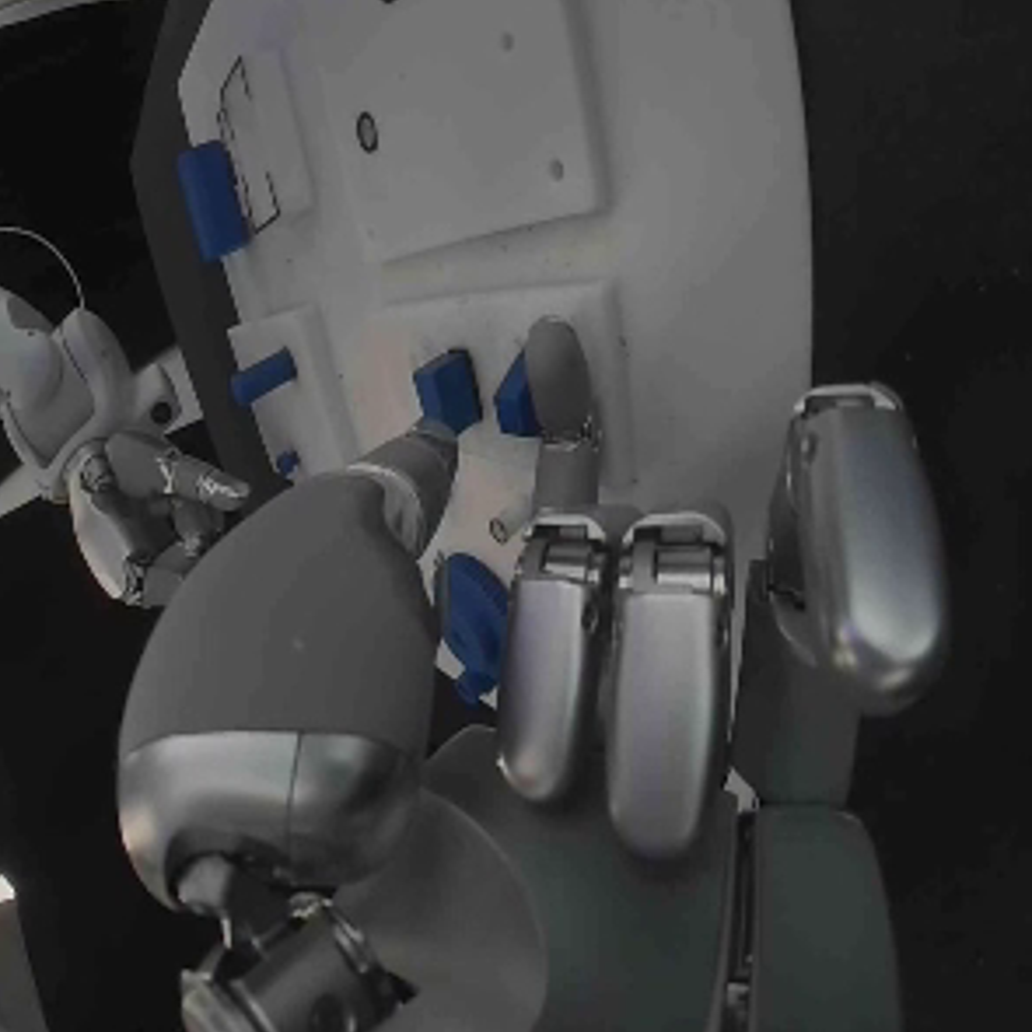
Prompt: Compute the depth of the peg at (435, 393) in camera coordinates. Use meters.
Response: That's 0.153 meters.

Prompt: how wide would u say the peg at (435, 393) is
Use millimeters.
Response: Looks like 21 millimeters.

